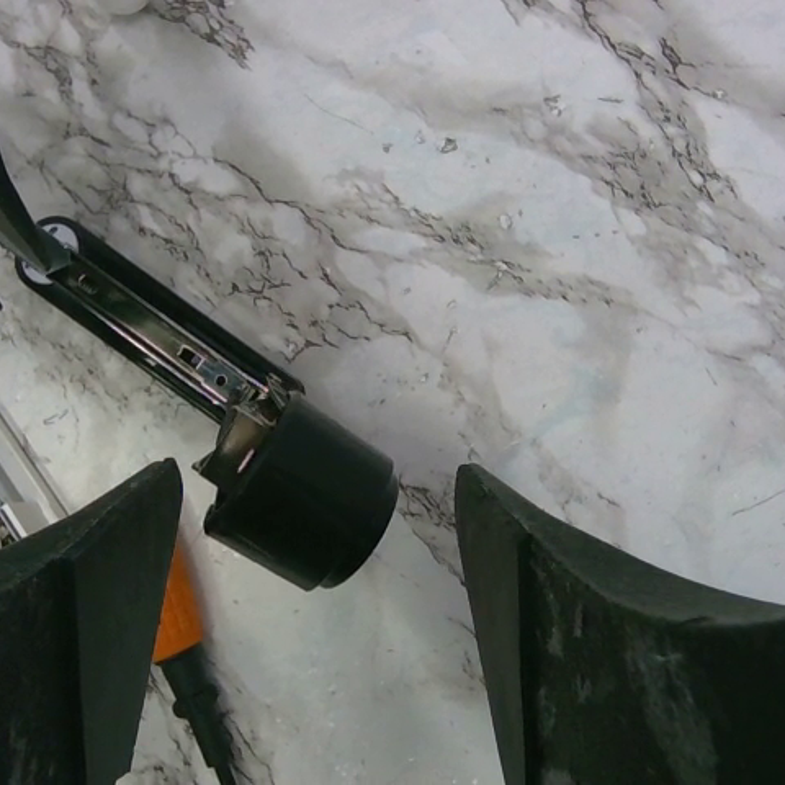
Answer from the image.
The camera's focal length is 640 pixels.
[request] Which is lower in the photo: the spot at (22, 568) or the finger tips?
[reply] In the photo, the spot at (22, 568) appears lower than the finger tips.
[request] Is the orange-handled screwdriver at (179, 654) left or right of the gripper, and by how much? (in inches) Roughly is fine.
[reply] Something like 2 inches left.
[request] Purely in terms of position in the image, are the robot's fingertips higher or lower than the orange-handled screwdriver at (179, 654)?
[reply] In the image, the robot's fingertips appear higher than the orange-handled screwdriver at (179, 654).
